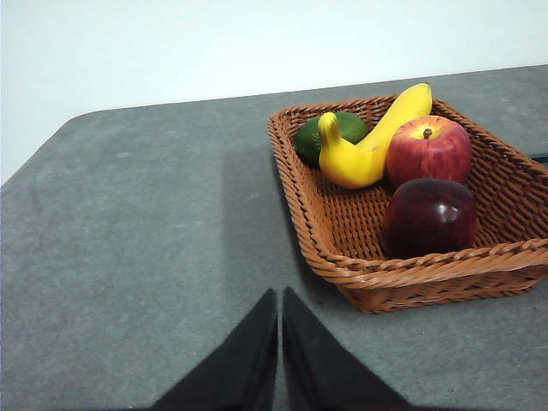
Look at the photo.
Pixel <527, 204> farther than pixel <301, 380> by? ~207 millimeters
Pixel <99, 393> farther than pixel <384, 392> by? ~159 millimeters
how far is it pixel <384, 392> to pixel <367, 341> ~188 millimeters
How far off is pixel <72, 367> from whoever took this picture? ~245 millimeters
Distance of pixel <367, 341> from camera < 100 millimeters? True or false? false
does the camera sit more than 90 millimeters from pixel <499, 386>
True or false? true
